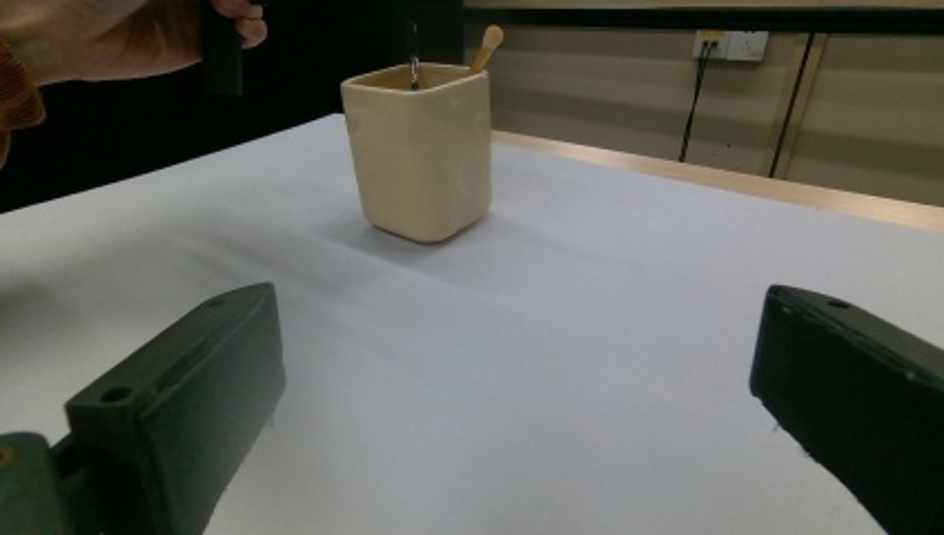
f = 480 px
To grasp the cup @ 426,150, the gripper must open about 3.9 inches.
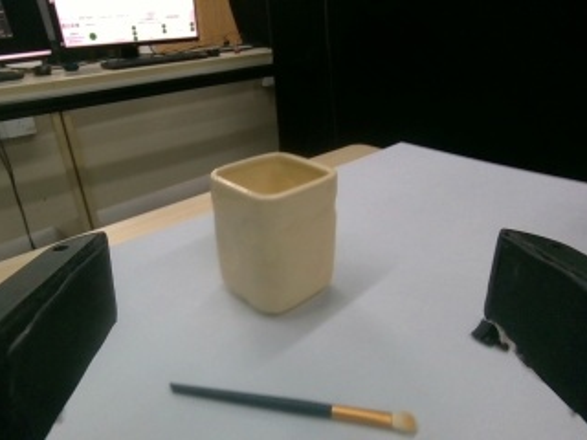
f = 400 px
To grasp the cream square cup @ 276,228, the gripper must open about 3.8 inches.
